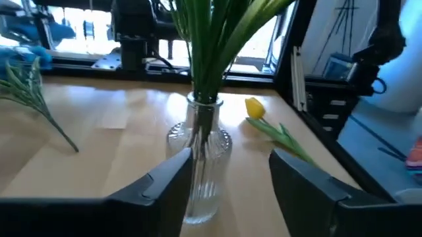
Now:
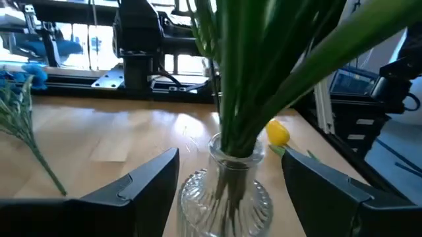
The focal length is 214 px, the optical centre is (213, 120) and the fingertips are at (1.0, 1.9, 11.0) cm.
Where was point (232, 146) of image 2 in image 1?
[201, 95]
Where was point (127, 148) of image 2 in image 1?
[126, 119]
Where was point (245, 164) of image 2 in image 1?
[211, 107]
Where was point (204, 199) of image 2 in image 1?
[186, 138]
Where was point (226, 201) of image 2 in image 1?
[200, 138]
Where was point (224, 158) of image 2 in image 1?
[194, 105]
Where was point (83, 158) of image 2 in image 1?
[89, 126]
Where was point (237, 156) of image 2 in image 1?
[205, 102]
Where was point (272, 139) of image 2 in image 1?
[250, 113]
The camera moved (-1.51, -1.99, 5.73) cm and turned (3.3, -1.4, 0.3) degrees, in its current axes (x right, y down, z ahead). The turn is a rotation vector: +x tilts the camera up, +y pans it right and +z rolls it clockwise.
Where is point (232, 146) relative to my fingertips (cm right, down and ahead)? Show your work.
Match in image 1: (201, 95)
Lens distortion: small
With the camera's turn undone = (201, 95) rotated by (-3.3, 1.4, -0.3) degrees = (206, 107)
Parallax in y = 107 - 146 = -39 px
Pixels from centre = 107 - 120 = -13 px
Depth = (focal length · move down - pixels from centre · move ahead) / parallax = (214 · (-1.99) - (-13) · 5.73) / (-39) = (-425.86 - (-74.49)) / (-39) = -351.37 / (-39) = 9.0 cm
Right of the camera = (x - centre x) · depth / focal length = (232 - 213) · 9.0 / 214 = 0.8 cm
Down from the camera = (y - centre y) · depth / focal length = (146 - 120) · 9.0 / 214 = 1.1 cm
Offset = (right, down, depth) - fingertips = (0.8, 1.1, 9.0) - (1.0, 1.9, 11.0) = (-0.2, -0.8, -2.0) cm
Is that point where the fingertips would close? maybe
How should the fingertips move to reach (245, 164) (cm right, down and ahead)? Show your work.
Match in image 1: (211, 107)
Lens distortion: small
With the camera's turn undone = (211, 107) rotated by (-3.3, 1.4, -0.3) degrees = (216, 119)
Parallax in y = 119 - 164 = -45 px
Pixels from centre = 119 - 120 = -1 px
Depth = (focal length · move down - pixels from centre · move ahead) / parallax = (214 · (-1.99) - (-1) · 5.73) / (-45) = (-425.86 - (-5.73)) / (-45) = -420.13 / (-45) = 9.3 cm
Right of the camera = (x - centre x) · depth / focal length = (245 - 213) · 9.3 / 214 = 1.4 cm
Down from the camera = (y - centre y) · depth / focal length = (164 - 120) · 9.3 / 214 = 1.9 cm
Offset = (right, down, depth) - fingertips = (1.4, 1.9, 9.3) - (1.0, 1.9, 11.0) = (0.4, 0.0, -1.7) cm
Is that point where the fingertips would close? yes
